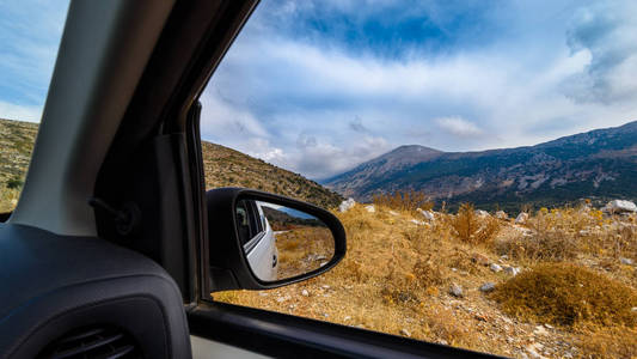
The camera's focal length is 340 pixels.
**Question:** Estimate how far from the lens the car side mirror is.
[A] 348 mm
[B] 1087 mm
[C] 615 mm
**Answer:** [C]

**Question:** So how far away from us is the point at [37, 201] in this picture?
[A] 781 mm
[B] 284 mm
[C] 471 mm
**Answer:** [C]

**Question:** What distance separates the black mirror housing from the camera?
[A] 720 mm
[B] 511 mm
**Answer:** [B]

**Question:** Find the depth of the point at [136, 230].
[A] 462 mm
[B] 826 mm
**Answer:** [A]

